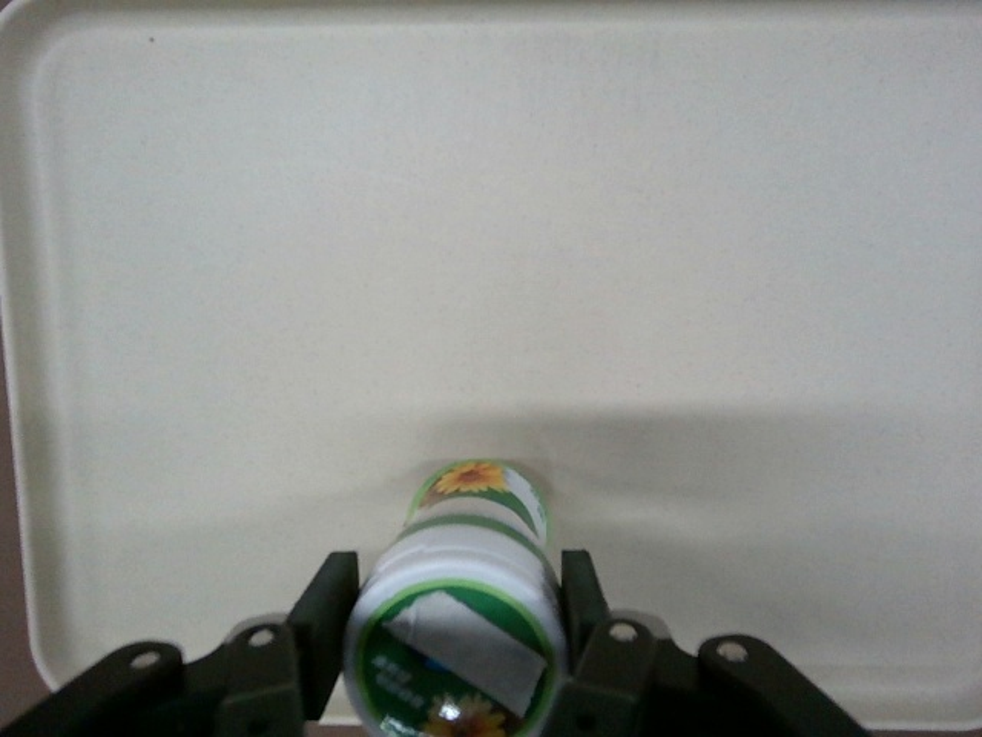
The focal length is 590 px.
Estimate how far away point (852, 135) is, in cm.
21.0
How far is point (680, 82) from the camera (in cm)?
20.9
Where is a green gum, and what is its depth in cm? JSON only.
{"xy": [458, 614], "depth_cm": 13.0}
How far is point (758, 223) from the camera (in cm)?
21.4
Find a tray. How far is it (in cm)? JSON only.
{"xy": [614, 246], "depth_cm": 21.6}
